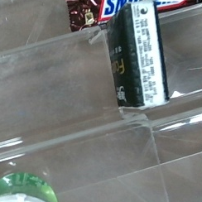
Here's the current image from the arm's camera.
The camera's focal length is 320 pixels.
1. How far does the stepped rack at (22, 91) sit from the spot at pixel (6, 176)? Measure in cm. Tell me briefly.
Around 16.8 centimetres.
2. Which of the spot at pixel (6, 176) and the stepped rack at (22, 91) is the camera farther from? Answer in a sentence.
The stepped rack at (22, 91) is more distant.
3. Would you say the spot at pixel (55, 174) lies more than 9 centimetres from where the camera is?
yes
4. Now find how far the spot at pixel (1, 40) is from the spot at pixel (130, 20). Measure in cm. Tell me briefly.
Close to 17.5 centimetres.
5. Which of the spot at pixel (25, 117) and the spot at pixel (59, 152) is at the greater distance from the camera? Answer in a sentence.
The spot at pixel (25, 117) lies farther out.
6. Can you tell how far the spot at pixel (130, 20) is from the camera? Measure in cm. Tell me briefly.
Close to 23.6 centimetres.
